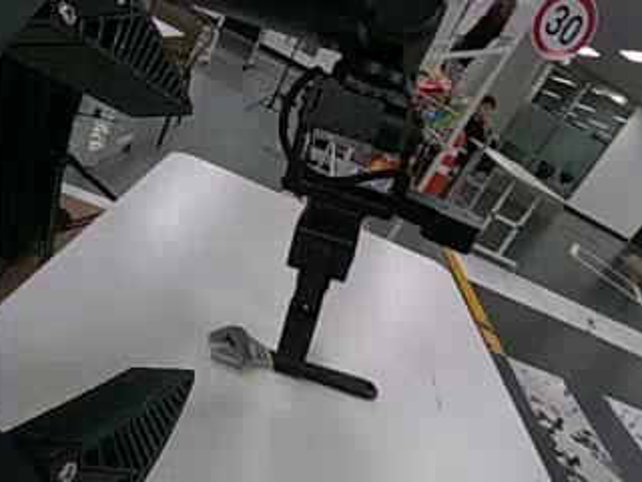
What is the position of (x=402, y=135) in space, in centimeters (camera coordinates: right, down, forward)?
(6.8, -8.8, 35.9)

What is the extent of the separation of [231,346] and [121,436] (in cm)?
32.0

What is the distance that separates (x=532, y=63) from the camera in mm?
5050

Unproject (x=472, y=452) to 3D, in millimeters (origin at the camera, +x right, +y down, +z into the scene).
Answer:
(170, 238, 476)

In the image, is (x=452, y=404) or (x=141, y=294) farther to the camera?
(x=452, y=404)

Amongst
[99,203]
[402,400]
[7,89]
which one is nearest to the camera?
[402,400]

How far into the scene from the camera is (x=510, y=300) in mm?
3054

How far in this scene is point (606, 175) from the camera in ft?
18.216

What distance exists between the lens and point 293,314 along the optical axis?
38.2cm

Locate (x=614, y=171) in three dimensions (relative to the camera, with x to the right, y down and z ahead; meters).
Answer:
(3.937, -0.930, 5.520)

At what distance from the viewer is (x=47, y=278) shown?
43.0 centimetres

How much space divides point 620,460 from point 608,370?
3.306ft

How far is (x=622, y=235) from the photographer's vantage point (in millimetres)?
5757

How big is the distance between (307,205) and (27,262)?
3.817ft

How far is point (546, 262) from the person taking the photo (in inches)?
175.90

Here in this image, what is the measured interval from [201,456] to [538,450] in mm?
1827

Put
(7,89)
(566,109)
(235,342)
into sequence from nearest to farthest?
(235,342) → (7,89) → (566,109)

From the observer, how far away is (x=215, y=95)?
4093 mm

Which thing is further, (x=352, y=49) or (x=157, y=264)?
(x=157, y=264)

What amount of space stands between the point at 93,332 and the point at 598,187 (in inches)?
260.41

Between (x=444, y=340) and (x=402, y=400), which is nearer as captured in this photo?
(x=402, y=400)

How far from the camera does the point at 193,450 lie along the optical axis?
0.346m

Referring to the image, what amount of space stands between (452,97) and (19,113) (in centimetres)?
107.3
